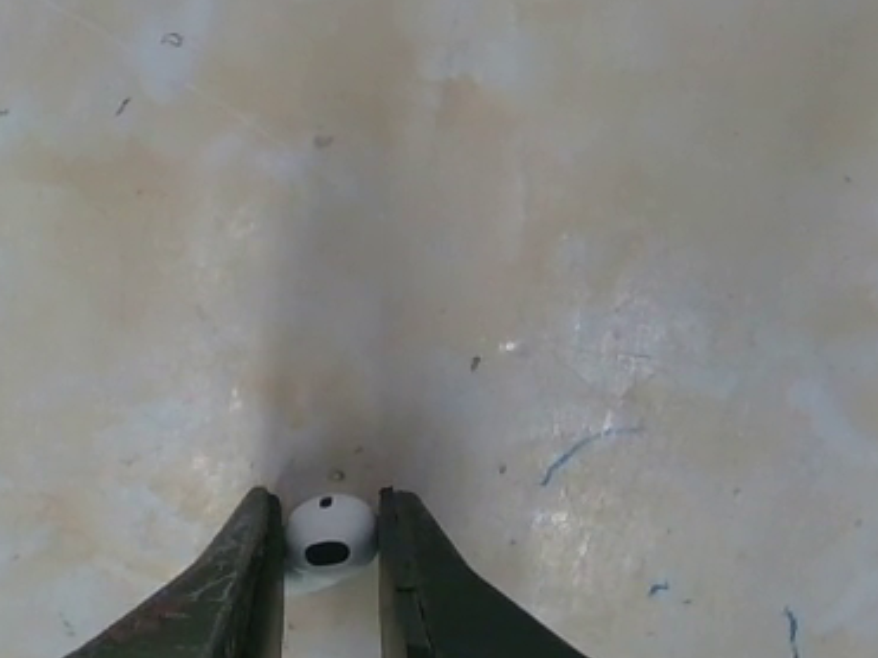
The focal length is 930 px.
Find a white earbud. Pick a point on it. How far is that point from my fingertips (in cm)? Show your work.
Where the fingertips would meet: at (341, 507), depth ≈ 14.9 cm
White earbud: at (330, 529), depth ≈ 14.5 cm
Ahead = object depth − fingertip depth = 14.5 − 14.9 = -0.4 cm
Right of the fingertips ≈ -0.2 cm
Down from the fingertips ≈ 0.3 cm
Distance = √(ahead² + right² + down²) = √((-0.4)² + (-0.2)² + 0.3²) = 0.5 cm
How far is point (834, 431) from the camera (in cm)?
14.7
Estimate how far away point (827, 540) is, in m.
0.151
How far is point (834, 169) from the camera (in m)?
0.137
